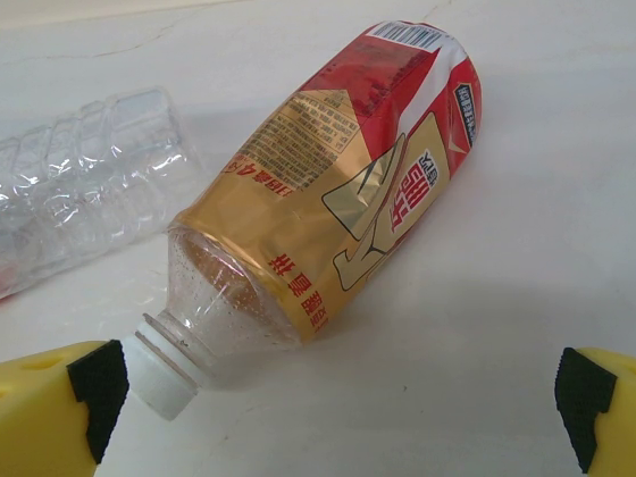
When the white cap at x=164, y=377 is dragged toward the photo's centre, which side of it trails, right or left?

Left.

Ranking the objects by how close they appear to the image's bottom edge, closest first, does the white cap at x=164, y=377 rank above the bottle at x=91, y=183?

Yes.

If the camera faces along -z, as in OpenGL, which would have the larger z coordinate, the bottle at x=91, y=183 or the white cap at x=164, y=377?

The white cap.

